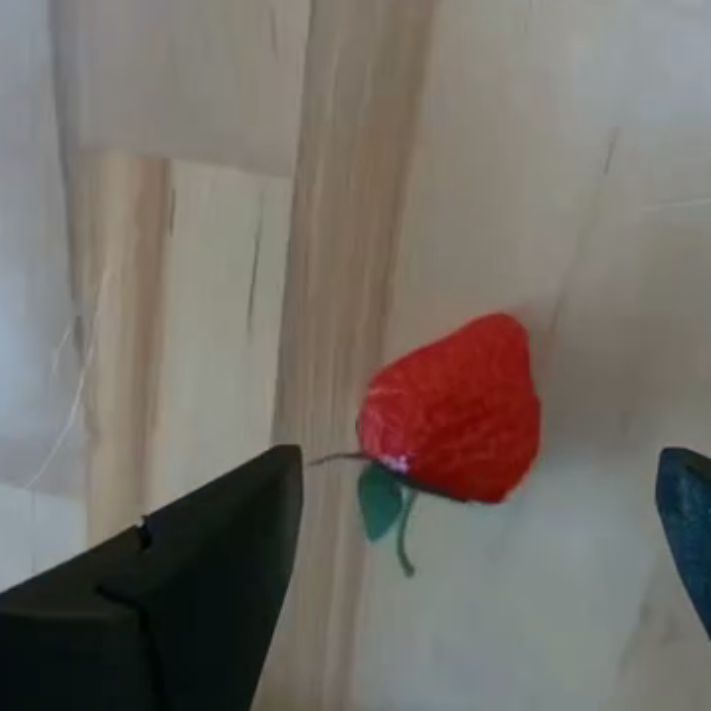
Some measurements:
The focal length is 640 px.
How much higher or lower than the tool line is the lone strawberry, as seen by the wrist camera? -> 1.0 centimeters up relative to the gripper axis.
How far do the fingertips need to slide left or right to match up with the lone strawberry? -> Just about 0.5 centimeters left.
